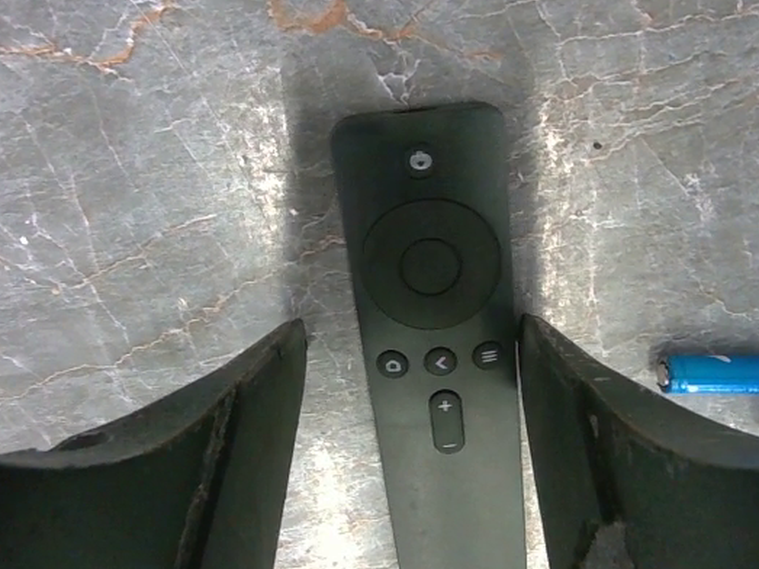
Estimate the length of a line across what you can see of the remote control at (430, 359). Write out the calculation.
True span ≈ 3.7 cm
Endpoints: (366, 366), (513, 352)
Span in the image = √((513 - 366)² + (366 - 352)²) = 148 px
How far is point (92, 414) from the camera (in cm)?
8.7
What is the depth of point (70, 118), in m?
0.131
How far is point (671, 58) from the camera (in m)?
0.127
